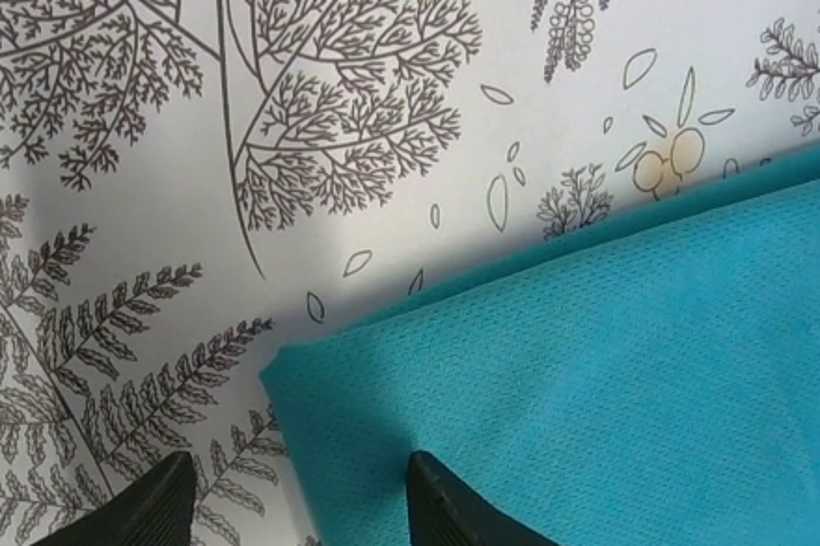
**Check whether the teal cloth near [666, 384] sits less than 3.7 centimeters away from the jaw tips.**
no

